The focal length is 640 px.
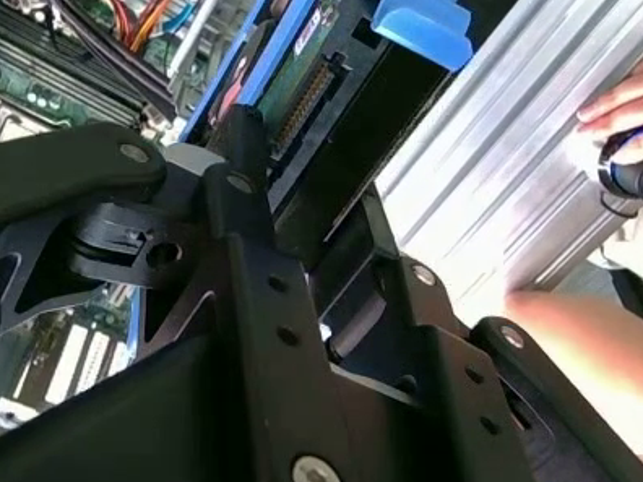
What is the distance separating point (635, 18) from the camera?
44.6 centimetres

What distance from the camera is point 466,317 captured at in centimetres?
57.4

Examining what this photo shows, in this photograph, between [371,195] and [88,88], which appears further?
[88,88]

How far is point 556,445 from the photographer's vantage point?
10.9cm

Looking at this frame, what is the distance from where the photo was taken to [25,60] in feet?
1.309

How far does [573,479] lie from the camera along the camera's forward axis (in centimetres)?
10.5

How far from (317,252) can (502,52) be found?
1.165 feet

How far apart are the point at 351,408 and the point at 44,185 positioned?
0.175ft

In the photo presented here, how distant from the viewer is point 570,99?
47.4cm

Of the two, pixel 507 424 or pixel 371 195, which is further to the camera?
pixel 371 195

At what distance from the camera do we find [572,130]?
0.487 m

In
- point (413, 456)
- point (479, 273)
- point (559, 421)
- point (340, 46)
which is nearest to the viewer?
point (413, 456)

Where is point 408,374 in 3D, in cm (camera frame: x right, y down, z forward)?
(1.4, 2.1, 10.5)

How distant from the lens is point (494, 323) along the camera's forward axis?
126 mm

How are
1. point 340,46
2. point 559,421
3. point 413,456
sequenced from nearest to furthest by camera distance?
1. point 413,456
2. point 559,421
3. point 340,46

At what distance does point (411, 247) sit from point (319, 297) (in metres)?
0.398

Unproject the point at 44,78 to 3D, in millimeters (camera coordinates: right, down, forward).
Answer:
(-185, -109, 408)

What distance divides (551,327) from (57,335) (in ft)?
1.235

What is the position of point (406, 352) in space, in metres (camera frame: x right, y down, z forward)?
(0.014, 0.018, 0.109)

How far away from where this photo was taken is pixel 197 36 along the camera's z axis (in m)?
0.281

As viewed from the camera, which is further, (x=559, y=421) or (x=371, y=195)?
(x=371, y=195)

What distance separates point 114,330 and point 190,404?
486mm

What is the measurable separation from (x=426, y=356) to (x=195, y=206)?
46 mm
